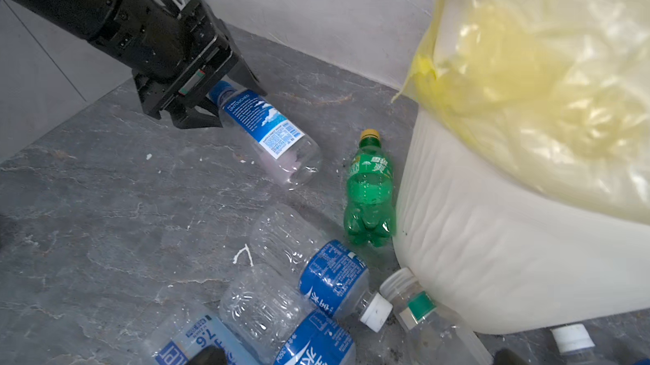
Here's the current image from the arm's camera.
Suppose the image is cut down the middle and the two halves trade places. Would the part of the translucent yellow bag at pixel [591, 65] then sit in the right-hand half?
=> no
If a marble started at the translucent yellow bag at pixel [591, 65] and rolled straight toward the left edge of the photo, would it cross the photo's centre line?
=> yes
